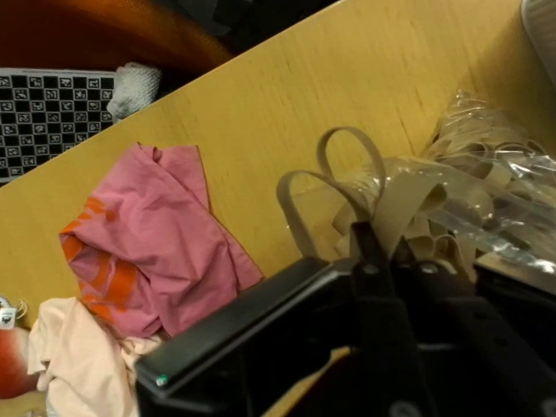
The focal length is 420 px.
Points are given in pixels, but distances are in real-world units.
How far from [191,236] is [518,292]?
0.351m

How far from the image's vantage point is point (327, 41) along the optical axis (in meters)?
0.367

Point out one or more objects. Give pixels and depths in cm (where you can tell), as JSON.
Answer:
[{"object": "red plush toy", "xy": [2, 365], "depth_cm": 52.3}, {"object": "clear plastic bag", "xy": [548, 197]}, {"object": "peach cloth", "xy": [83, 359], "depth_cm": 45.5}, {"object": "pink cloth", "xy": [166, 237], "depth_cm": 42.3}]

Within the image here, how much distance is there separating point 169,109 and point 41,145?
1.296 ft

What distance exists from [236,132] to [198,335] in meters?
0.335

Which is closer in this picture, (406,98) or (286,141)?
(406,98)

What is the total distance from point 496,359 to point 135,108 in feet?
2.207

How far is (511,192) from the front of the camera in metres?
0.221

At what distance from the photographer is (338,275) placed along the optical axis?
0.121m

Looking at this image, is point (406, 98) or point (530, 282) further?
point (406, 98)

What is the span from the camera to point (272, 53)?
386 millimetres

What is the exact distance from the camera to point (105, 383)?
0.452m

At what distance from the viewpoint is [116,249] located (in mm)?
406

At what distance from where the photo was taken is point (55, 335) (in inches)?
18.44

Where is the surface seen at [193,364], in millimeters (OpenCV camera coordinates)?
(-17, 32, 88)

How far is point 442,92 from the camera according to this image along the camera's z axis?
1.142ft

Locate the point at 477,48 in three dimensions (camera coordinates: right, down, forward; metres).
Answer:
(0.160, -0.129, 0.331)

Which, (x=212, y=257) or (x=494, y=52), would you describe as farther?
(x=212, y=257)
